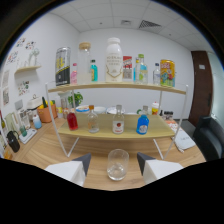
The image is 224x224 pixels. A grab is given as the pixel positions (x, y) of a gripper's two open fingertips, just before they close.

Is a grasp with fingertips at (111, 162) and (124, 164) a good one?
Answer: No

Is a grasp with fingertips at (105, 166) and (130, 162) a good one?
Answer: Yes

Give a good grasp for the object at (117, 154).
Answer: [[104, 161], [131, 162]]

